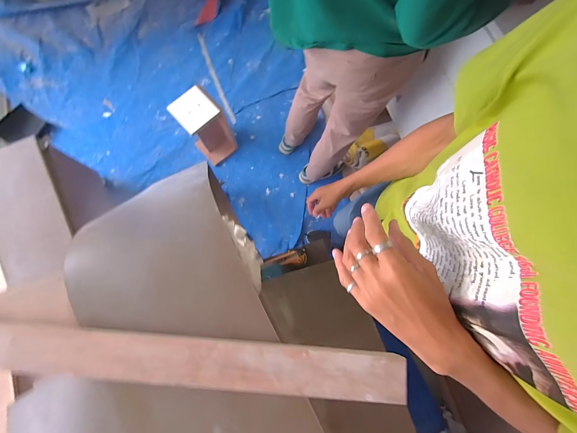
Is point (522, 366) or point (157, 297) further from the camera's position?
point (157, 297)

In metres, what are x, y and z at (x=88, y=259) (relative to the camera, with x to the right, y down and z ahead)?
(-0.336, 0.071, 0.465)

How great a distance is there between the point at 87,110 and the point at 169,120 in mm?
541

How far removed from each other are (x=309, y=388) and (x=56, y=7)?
2.715 meters

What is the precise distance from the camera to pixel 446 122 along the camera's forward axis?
42.1 cm

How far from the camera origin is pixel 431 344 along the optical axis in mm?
265

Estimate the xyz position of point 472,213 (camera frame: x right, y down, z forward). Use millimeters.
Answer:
(166, -3, 251)

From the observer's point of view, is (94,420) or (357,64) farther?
(357,64)

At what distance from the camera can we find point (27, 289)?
1.388ft

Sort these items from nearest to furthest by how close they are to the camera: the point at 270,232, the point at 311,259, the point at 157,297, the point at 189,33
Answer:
the point at 157,297, the point at 311,259, the point at 270,232, the point at 189,33

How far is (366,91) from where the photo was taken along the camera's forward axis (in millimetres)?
682

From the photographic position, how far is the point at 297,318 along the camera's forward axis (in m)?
0.690

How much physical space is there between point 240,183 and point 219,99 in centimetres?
54.0

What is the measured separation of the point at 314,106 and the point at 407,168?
729mm

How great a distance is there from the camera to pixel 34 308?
41.3 centimetres

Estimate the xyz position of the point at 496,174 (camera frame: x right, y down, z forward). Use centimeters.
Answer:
(17.3, -3.5, 23.0)

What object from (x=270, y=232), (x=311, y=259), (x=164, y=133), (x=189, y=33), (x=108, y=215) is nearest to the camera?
(x=108, y=215)

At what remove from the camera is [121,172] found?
1.567 m

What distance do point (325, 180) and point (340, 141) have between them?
48.9cm

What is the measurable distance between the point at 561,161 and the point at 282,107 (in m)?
1.524

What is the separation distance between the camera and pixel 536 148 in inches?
7.95

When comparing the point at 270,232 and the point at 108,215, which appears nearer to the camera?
the point at 108,215

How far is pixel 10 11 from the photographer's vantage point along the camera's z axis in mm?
1833
